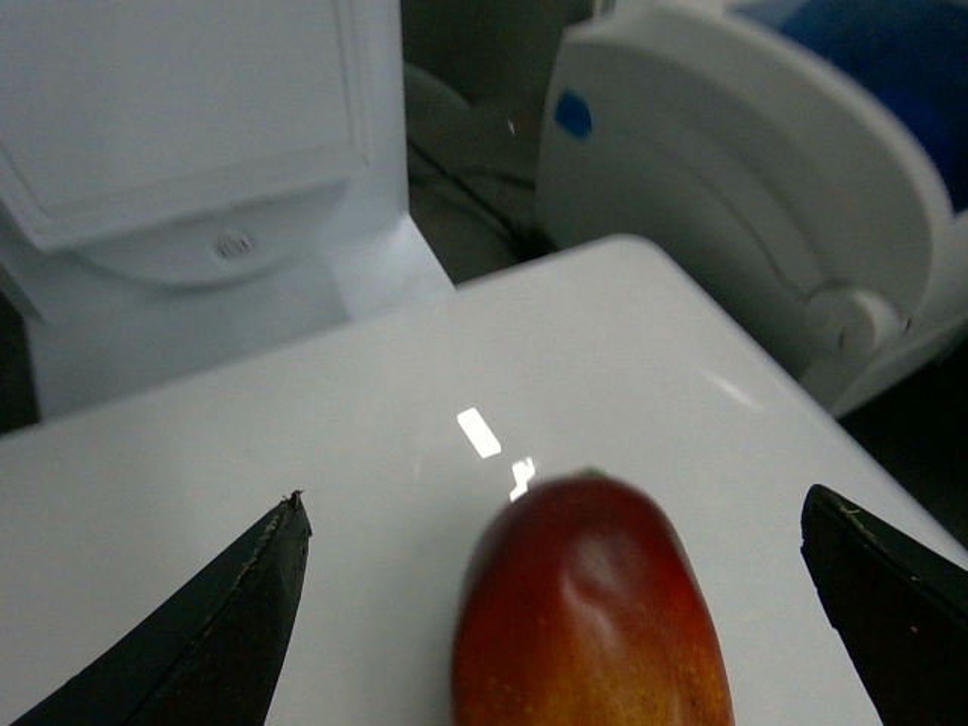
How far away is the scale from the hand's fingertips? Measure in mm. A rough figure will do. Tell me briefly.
Distance from the fingertips to the scale: 143 millimetres.
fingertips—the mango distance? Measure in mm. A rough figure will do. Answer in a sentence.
The distance separating the mango from the fingertips is 43 millimetres.
